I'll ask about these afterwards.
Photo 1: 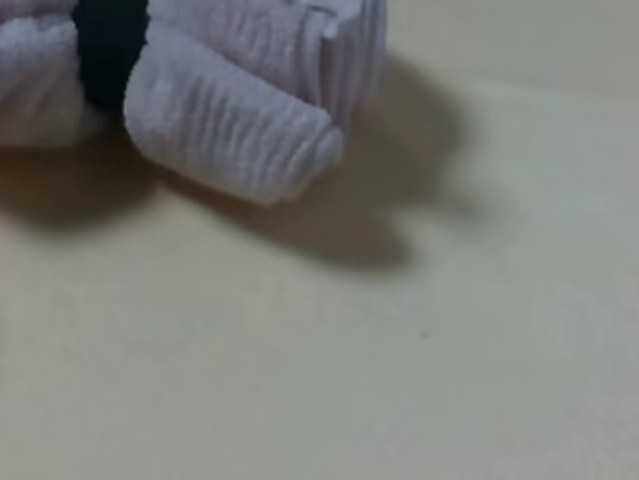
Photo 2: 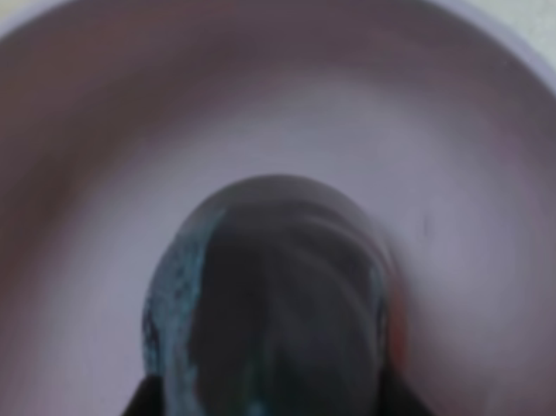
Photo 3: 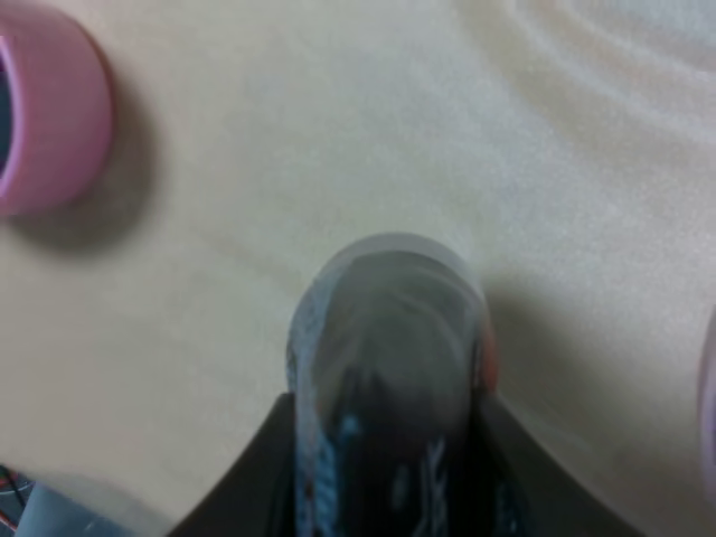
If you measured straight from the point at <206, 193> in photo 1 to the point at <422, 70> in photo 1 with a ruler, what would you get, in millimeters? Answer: Somewhere around 105 mm.
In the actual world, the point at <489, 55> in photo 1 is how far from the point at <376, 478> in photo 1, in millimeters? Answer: It comes to 192 mm.
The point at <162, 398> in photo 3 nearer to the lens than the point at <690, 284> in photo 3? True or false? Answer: False
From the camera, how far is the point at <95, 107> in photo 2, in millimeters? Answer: Roughly 186 mm from the viewpoint.
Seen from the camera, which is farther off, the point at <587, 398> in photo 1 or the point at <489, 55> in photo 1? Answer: The point at <489, 55> in photo 1, I'd say.
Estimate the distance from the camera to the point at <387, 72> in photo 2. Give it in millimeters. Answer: I'd estimate 187 mm.
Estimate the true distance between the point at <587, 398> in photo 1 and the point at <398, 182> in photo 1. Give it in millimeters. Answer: They're about 105 mm apart.
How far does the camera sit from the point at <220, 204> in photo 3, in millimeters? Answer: 259 mm from the camera.
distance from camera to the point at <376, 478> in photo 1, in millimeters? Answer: It's about 415 mm away.
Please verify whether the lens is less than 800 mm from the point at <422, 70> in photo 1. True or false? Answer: True
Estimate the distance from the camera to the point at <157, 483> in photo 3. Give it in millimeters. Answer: Close to 296 mm.
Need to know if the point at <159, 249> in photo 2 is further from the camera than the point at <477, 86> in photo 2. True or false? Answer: True
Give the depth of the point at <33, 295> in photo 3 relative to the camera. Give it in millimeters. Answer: It's about 288 mm away.
